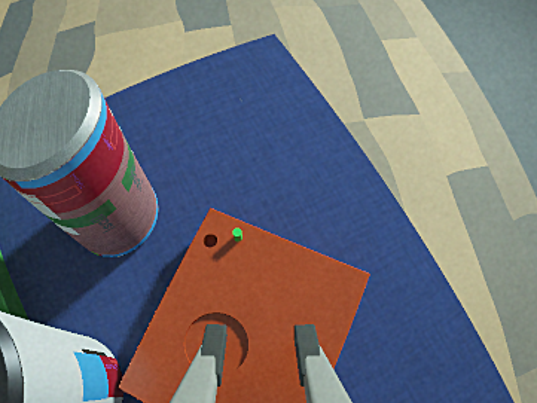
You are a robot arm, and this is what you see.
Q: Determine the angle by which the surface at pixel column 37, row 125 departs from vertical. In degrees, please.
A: 90
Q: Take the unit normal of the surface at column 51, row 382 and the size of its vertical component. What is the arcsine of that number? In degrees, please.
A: 0
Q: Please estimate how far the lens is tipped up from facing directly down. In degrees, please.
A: 25
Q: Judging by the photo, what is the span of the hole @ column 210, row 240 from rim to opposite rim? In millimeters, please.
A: 9
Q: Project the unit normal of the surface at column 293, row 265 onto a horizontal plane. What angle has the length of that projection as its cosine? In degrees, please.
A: 90
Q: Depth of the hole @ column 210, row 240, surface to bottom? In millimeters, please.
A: 9
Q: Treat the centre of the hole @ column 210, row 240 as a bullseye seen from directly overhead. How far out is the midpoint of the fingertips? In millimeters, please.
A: 66
